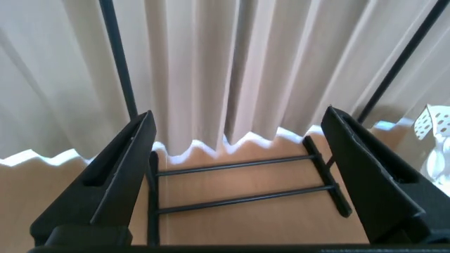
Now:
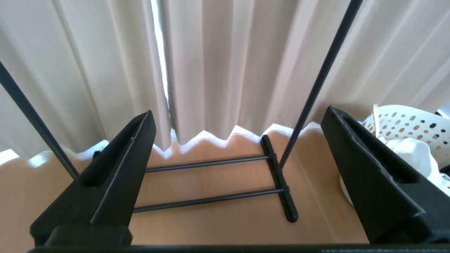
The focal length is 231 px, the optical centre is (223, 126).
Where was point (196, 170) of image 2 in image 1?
[246, 169]
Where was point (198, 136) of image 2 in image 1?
[245, 137]
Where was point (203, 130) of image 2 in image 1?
[249, 131]
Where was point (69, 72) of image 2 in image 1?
[145, 73]
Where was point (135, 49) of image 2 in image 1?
[209, 52]
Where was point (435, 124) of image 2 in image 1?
out of view
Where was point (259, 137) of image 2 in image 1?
[301, 138]
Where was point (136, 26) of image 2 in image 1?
[215, 31]
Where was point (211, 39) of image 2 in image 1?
[277, 43]
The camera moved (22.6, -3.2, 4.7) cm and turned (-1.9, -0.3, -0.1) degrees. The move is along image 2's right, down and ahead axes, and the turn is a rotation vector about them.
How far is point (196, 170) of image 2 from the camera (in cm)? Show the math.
Same point in image 1: (246, 169)
Lens distortion: small
Without the rotation = (246, 169) rotated by (1.9, 0.3, 0.1) degrees = (247, 161)
Parallax in x = 247 − 196 = 51 px
Pixels from centre = 247 − 223 = 24 px
Depth = (focal length × move right − pixels from centre × move ahead) / parallax = (231 × 22.6 − 24 × 4.7) / 51 = (5220.6 − 112.8) / 51 = 5107.8 / 51 = 100.2 cm
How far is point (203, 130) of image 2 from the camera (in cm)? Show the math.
Same point in image 1: (249, 131)
Lens distortion: small
Without the rotation = (249, 131) rotated by (1.9, 0.3, 0.1) degrees = (250, 123)
Parallax in x = 250 − 203 = 47 px
Pixels from centre = 250 − 223 = 27 px
Depth = (focal length × move right − pixels from centre × move ahead) / parallax = (231 × 22.6 − 27 × 4.7) / 47 = (5220.6 − 126.9) / 47 = 5093.7 / 47 = 108.4 cm
